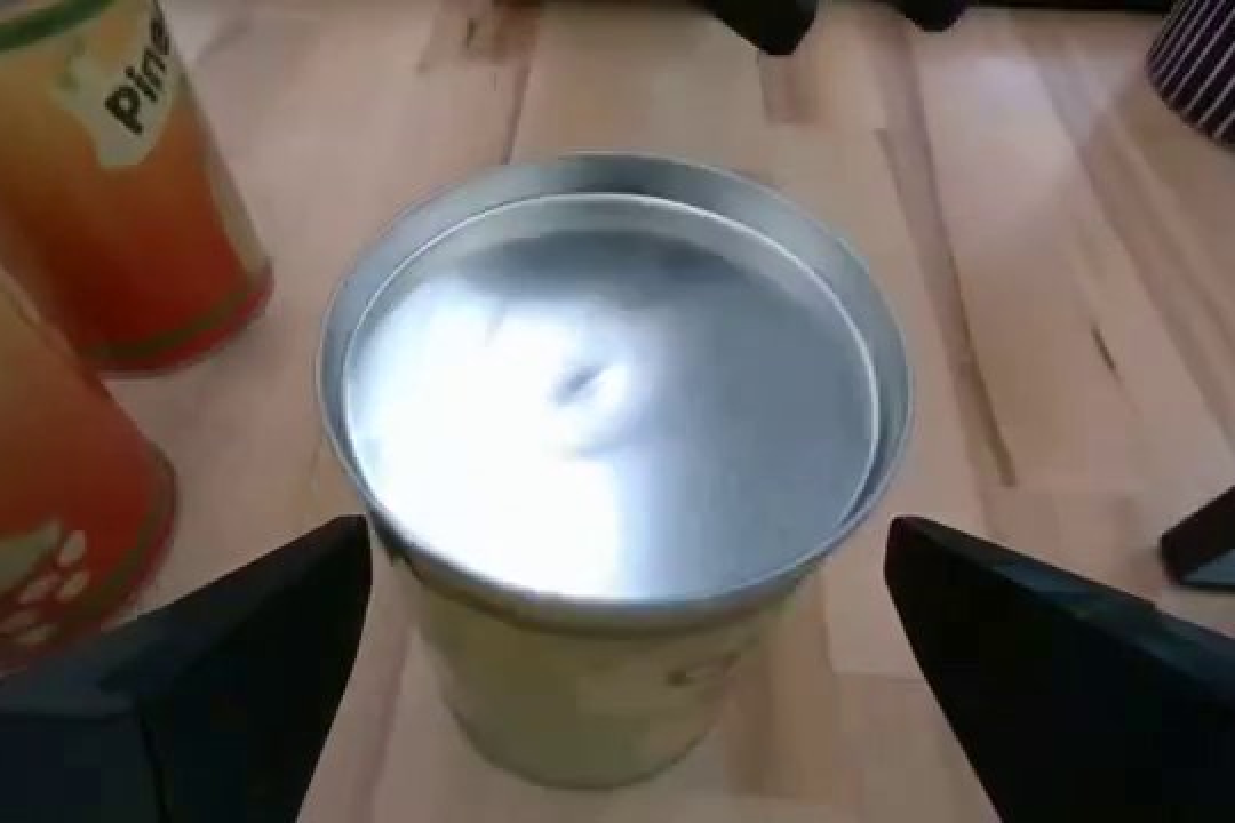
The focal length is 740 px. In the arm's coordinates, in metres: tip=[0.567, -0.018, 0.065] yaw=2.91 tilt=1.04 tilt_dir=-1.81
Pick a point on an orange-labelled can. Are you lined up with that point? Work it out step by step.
Orange-labelled can: at (35, 94)
Where the gripper would land if lowered vertically: (645, 540)
Gap right in the picture ~ -0.117 m
Gap up in the picture ~ 0.085 m
Picture right, in the arm's axes = (cos(yaw), sin(yaw)) = (cos(2.91), sin(2.91)) = (-0.973, 0.230)
Picture up, in the arm's axes = (-sin(yaw), cos(yaw)) = (-0.230, -0.973)
Move = gap right * picture right + gap up * picture up = -0.117 * (-0.973, 0.230) + 0.085 * (-0.230, -0.973) = (0.094, -0.110) m
New position = tip + move = (0.567, -0.018) + (0.094, -0.110) = (0.661, -0.128) m
Distance to move = sqrt(0.094**2 + (-0.110)**2) = 0.145 m
Lined up (within 0.02 m)? 0.145 >= 0.02, so no
